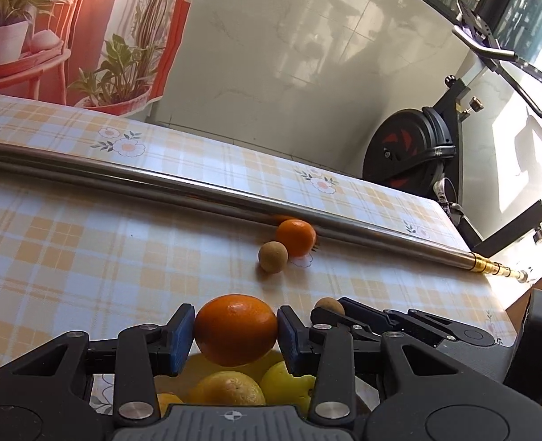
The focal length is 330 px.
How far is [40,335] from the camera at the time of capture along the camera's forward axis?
171 millimetres

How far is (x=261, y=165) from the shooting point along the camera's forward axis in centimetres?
44.6

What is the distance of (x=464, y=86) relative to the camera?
39.59 inches

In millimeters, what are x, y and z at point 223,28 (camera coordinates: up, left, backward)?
(748, 164, -1136)

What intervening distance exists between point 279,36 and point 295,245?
1171 mm

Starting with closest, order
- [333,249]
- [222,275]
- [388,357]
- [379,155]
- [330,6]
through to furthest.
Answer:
[388,357] → [222,275] → [333,249] → [330,6] → [379,155]

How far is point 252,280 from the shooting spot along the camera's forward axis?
0.290 meters

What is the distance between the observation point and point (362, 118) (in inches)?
59.96

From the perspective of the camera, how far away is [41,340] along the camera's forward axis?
0.170 metres

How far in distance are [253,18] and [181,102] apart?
1.518ft

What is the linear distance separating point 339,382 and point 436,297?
38.3 centimetres

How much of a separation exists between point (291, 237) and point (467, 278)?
34.3cm

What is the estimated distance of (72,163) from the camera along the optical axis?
0.264 m

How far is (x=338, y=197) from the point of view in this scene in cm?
46.9

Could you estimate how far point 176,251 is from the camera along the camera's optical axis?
278mm

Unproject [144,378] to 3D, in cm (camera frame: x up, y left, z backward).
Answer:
(-3.7, 2.9, -6.8)

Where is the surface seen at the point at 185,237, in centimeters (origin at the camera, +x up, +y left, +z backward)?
(-1.5, 7.7, -29.3)

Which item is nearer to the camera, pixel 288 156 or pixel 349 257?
pixel 349 257

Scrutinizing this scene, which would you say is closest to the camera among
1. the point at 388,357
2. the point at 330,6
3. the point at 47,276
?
the point at 388,357

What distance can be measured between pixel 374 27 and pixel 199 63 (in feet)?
2.513

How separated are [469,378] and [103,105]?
3.343 ft

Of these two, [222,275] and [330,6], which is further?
[330,6]

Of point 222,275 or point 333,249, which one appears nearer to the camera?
point 222,275
